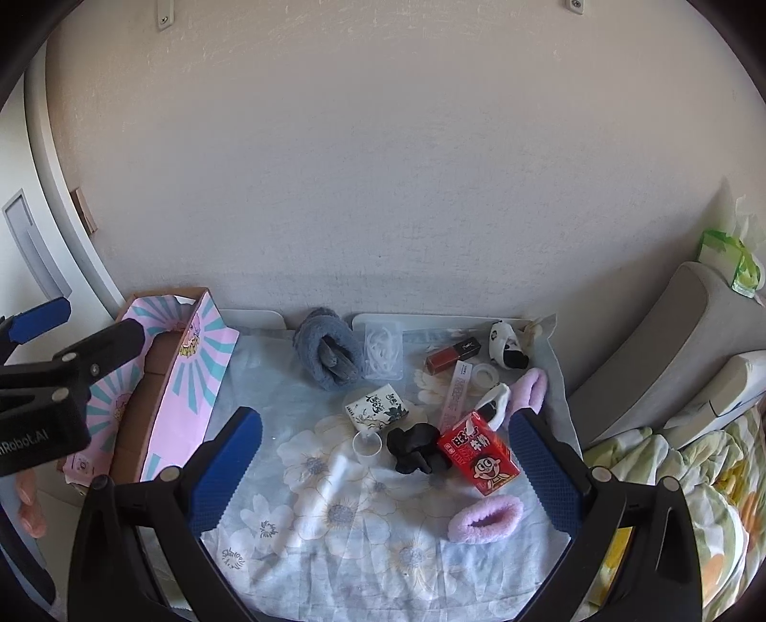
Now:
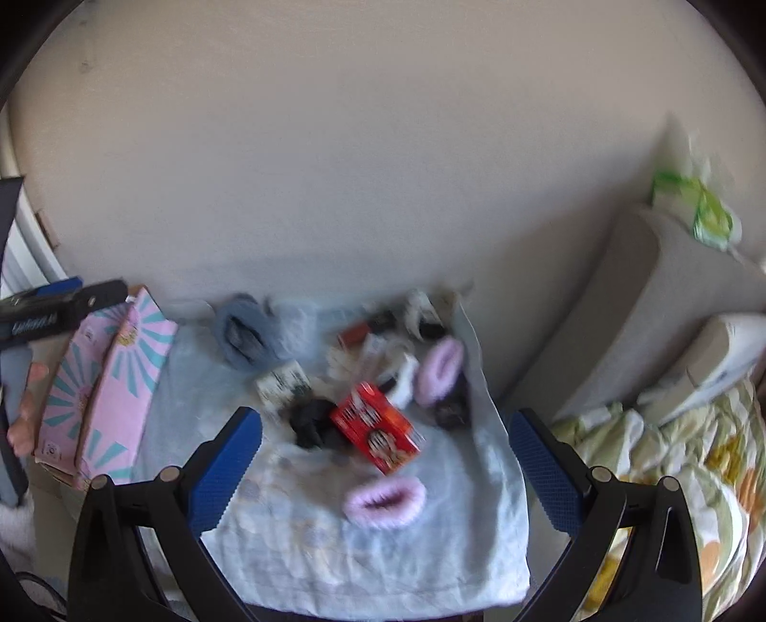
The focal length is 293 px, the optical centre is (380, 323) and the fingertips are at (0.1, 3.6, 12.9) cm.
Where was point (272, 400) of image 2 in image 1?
[367, 423]
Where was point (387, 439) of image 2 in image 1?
[493, 462]
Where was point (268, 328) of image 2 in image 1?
[358, 347]
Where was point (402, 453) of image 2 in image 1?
[505, 476]
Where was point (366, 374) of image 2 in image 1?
[458, 399]
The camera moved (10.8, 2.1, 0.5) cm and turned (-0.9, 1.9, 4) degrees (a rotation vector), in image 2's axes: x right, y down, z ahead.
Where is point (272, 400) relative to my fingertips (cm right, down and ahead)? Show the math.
In image 1: (367, 423)
Lens distortion: too large to triangulate
Estimated depth ≈ 31.8 cm
Right of the camera ≈ -12.6 cm
Down from the camera ≈ 9.0 cm
Offset = (right, down, depth) - fingertips = (-12.6, 9.0, 31.8) - (0.1, 3.6, 12.9) = (-12.7, 5.4, 18.9) cm
Would closing now pinch that exact spot? no
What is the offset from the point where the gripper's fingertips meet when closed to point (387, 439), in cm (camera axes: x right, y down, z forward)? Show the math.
In image 1: (493, 462)
Lens distortion: too large to triangulate
Estimated depth ≈ 25.7 cm
Right of the camera ≈ 0.7 cm
Down from the camera ≈ 10.7 cm
Offset = (right, down, depth) - fingertips = (0.7, 10.7, 25.7) - (0.1, 3.6, 12.9) = (0.6, 7.1, 12.8) cm
Would closing now pinch that exact spot? no
